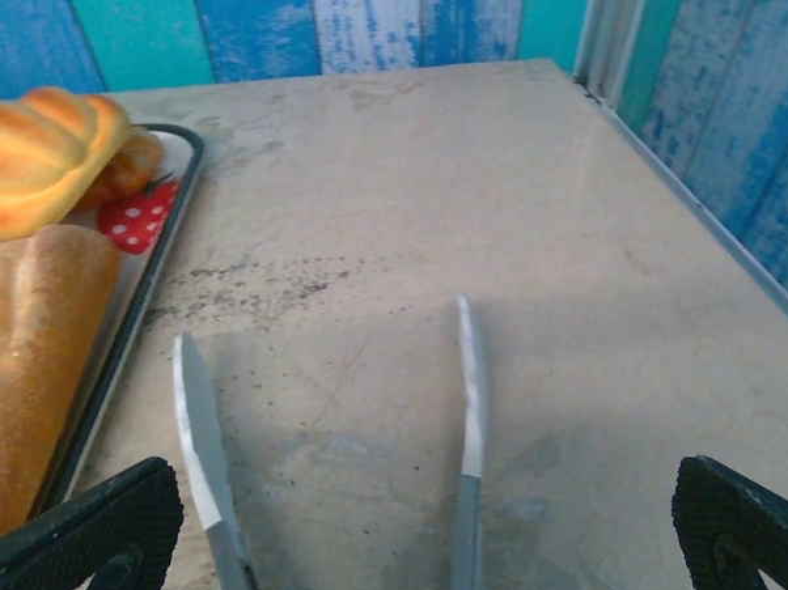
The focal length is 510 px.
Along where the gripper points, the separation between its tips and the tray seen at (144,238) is 21cm.
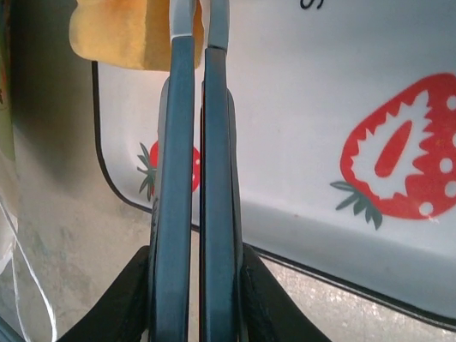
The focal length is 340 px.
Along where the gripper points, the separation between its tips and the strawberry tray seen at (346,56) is 8cm.
